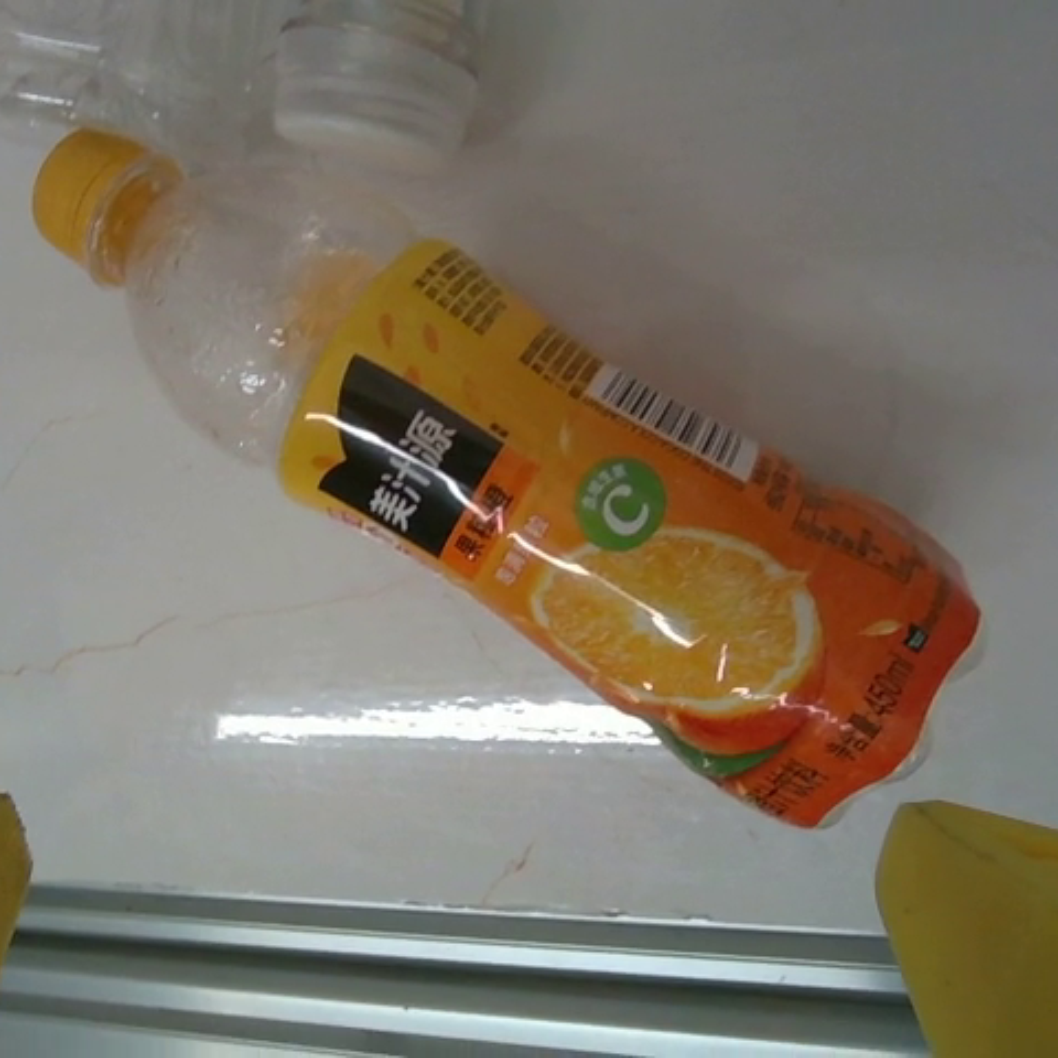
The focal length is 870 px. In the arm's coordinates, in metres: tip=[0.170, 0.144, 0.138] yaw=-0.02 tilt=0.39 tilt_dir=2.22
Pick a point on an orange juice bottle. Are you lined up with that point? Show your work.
Orange juice bottle: pixel (743, 605)
Where the gripper would land: (544, 646)
Offset right in the picture ≈ 0.035 m
Offset up in the picture ≈ 0.012 m
Picture right, in the arm's axes = (cos(yaw), sin(yaw)) = (cos(-0.02), sin(-0.02)) = (1.000, -0.020)
Picture up, in the arm's axes = (-sin(yaw), cos(yaw)) = (0.020, 1.000)
Move = offset right * picture right + offset up * picture up = 0.035 * (1.000, -0.020) + 0.012 * (0.020, 1.000) = (0.035, 0.011) m
Goal = tip + move = (0.170, 0.144) + (0.035, 0.011) = (0.205, 0.155) m
Length of the move = sqrt(0.035^2 + 0.011^2) = 0.037 m
Lined up (within 0.02 m)? 0.037 >= 0.02, so no
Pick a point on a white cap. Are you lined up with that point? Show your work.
White cap: pixel (382, 100)
Where the gripper would land: (544, 646)
Offset right in the picture ≈ -0.034 m
Offset up in the picture ≈ 0.102 m
Picture right, in the arm's axes = (cos(yaw), sin(yaw)) = (cos(-0.02), sin(-0.02)) = (1.000, -0.020)
Picture up, in the arm's axes = (-sin(yaw), cos(yaw)) = (0.020, 1.000)
Move = offset right * picture right + offset up * picture up = -0.034 * (1.000, -0.020) + 0.102 * (0.020, 1.000) = (-0.032, 0.103) m
Goal = tip + move = (0.170, 0.144) + (-0.032, 0.103) = (0.138, 0.247) m
Length of the move = sqrt((-0.032)^2 + 0.103^2) = 0.108 m
Lined up (within 0.02 m)? 0.108 >= 0.02, so no
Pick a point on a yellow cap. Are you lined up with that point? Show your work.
Yellow cap: pixel (82, 166)
Where the gripper would land: (544, 646)
Offset right in the picture ≈ -0.100 m
Offset up in the picture ≈ 0.094 m
Picture right, in the arm's axes = (cos(yaw), sin(yaw)) = (cos(-0.02), sin(-0.02)) = (1.000, -0.020)
Picture up, in the arm's axes = (-sin(yaw), cos(yaw)) = (0.020, 1.000)
Move = offset right * picture right + offset up * picture up = -0.100 * (1.000, -0.020) + 0.094 * (0.020, 1.000) = (-0.098, 0.096) m
Goal = tip + move = (0.170, 0.144) + (-0.098, 0.096) = (0.072, 0.240) m
Length of the move = sqrt((-0.098)^2 + 0.096^2) = 0.137 m
Lined up (within 0.02 m)? 0.137 >= 0.02, so no
